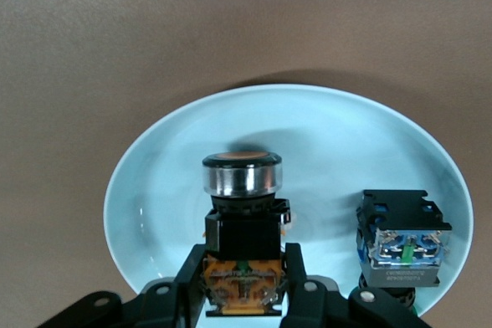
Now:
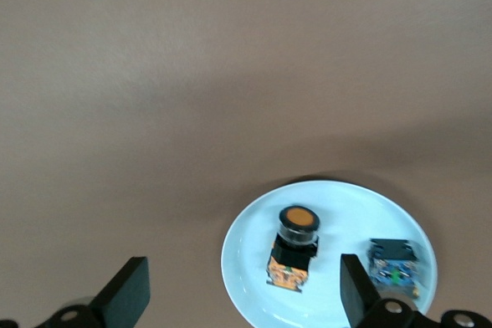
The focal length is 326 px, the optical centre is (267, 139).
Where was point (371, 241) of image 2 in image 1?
[366, 195]
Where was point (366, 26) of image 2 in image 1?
out of view
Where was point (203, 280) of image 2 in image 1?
[97, 259]
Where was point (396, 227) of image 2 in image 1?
[409, 168]
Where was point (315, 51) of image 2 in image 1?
out of view
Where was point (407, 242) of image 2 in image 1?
[427, 194]
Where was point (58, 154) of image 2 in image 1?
out of view
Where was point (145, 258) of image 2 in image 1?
on the gripper
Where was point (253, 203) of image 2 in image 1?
[147, 134]
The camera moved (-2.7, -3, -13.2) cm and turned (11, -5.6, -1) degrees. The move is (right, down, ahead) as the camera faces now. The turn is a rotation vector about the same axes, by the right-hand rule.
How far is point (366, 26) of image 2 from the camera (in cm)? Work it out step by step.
Same point in image 1: out of view, so can't triangulate
Depth by eye ≈ 23.4 cm
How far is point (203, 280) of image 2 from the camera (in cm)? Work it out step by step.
Same point in image 1: (97, 259)
Lens distortion: small
With the camera's turn undone = (97, 259) rotated by (-11, 5.6, 1) degrees = (120, 326)
Parallax in x = 120 - 203 = -83 px
Pixels from centre = 120 - 267 = -147 px
Depth = (focal length · move right - pixels from centre · move ahead) / parallax = (326 · (-2.7) - (-147) · (-13.2)) / (-83) = (-880.2 - 1940.4) / (-83) = -2820.6 / (-83) = 34.0 cm
